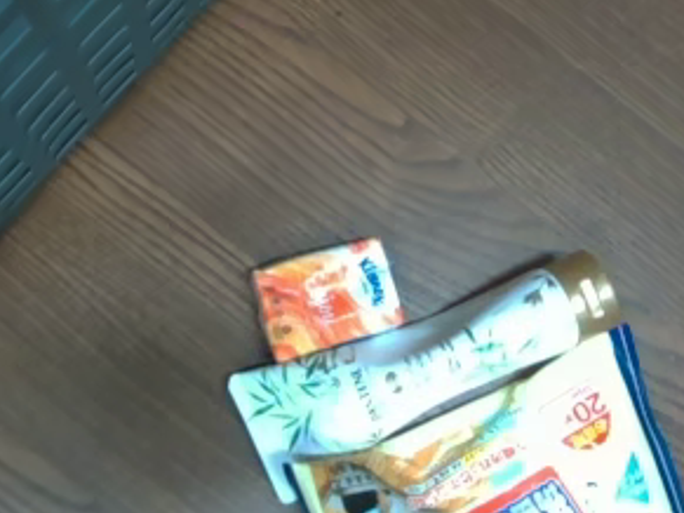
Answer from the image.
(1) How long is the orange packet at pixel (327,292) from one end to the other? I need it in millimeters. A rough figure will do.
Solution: 73
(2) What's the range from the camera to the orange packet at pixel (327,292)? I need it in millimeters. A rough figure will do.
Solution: 416
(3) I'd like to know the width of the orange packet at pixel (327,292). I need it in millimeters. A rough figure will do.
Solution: 50
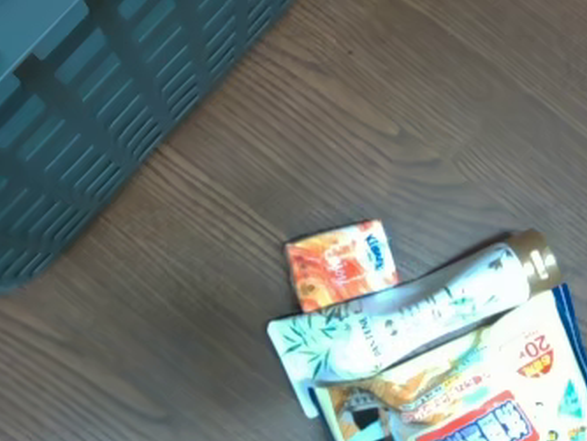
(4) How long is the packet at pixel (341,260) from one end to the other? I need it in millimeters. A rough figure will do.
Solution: 73
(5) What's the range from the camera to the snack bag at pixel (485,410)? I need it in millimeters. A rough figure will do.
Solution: 417
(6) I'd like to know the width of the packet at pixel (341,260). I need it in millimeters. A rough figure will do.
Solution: 50
